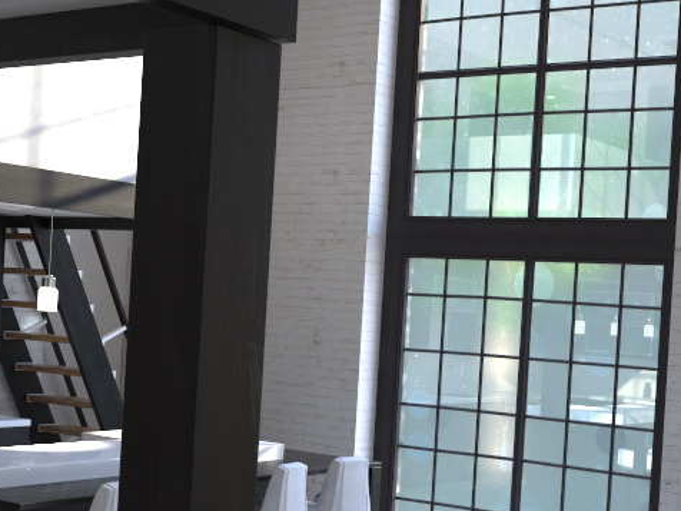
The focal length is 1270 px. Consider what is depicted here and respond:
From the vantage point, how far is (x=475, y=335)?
947 centimetres

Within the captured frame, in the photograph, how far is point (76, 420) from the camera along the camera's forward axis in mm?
10542

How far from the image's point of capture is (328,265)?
391 inches

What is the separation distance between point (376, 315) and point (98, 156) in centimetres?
346

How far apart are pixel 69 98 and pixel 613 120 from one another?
3.98 meters

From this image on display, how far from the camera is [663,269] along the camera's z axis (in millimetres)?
8634

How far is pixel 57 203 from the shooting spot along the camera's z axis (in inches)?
264

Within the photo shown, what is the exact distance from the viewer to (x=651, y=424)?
8.59m

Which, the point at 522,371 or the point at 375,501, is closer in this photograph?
the point at 375,501

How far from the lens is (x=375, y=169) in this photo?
386 inches

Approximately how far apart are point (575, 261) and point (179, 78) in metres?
7.21

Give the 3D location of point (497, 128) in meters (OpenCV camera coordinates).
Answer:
(1.17, -0.95, 9.48)

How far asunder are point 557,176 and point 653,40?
3.78 ft

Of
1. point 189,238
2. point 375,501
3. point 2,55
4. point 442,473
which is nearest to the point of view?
point 189,238

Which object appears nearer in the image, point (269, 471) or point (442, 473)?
point (269, 471)

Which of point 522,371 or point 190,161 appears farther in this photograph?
point 522,371

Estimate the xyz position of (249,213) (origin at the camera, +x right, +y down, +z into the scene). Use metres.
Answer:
(-0.15, -0.07, 2.06)

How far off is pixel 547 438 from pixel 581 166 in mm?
1967

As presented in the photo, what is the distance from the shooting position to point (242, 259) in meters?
2.04

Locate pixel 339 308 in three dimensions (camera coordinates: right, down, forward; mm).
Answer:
(-4, 413, 9835)

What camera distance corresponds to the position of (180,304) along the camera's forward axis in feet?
6.55

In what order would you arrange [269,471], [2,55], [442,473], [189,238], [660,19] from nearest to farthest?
1. [189,238]
2. [2,55]
3. [269,471]
4. [660,19]
5. [442,473]

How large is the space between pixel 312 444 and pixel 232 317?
7.99m
